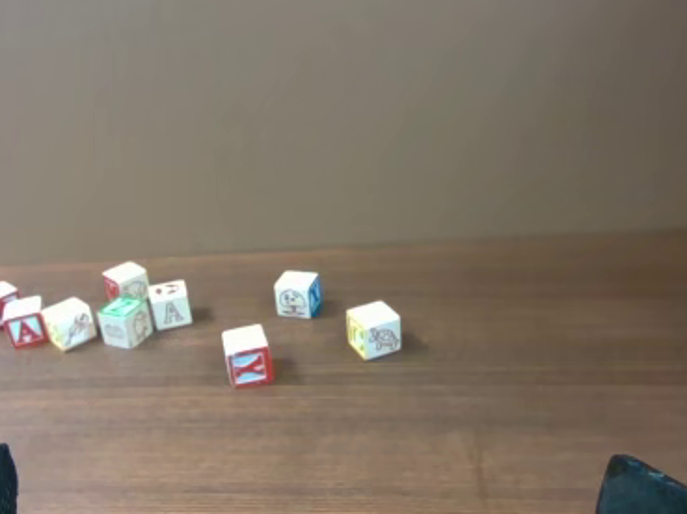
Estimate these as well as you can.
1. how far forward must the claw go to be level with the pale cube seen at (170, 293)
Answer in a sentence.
To be level with the pale cube seen at (170, 293), the gripper must still advance 383 mm.
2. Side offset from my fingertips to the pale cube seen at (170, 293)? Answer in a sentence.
The left/right gap between the gripper fingers and the pale cube seen at (170, 293) measures 118 mm to the left.
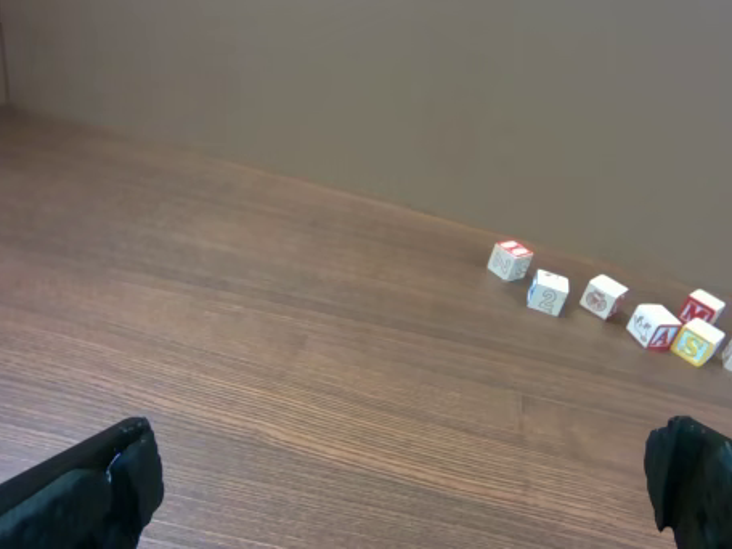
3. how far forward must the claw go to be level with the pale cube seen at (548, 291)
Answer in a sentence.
To be level with the pale cube seen at (548, 291), the gripper must still advance 358 mm.
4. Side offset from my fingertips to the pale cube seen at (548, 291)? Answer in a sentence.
The left/right gap between the gripper fingers and the pale cube seen at (548, 291) measures 127 mm to the right.
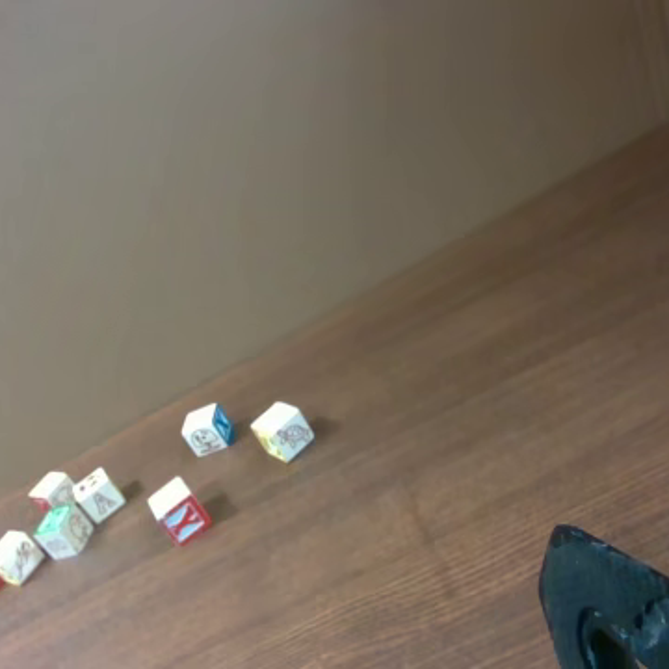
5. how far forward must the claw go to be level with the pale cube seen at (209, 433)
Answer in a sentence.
To be level with the pale cube seen at (209, 433), the gripper must still advance 359 mm.
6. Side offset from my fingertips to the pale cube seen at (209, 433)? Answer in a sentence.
The left/right gap between the gripper fingers and the pale cube seen at (209, 433) measures 38 mm to the left.
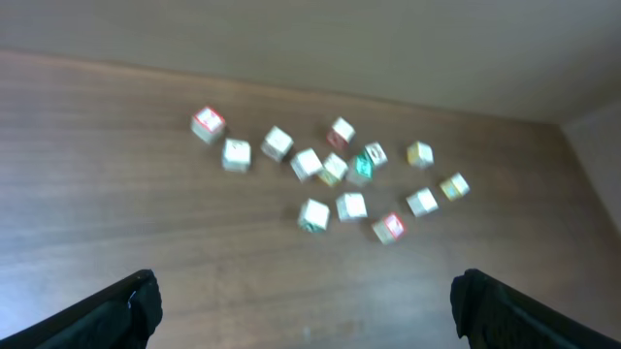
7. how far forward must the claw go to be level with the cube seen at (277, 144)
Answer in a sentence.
To be level with the cube seen at (277, 144), the gripper must still advance 354 mm.
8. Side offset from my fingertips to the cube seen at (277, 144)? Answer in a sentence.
The left/right gap between the gripper fingers and the cube seen at (277, 144) measures 50 mm to the left.
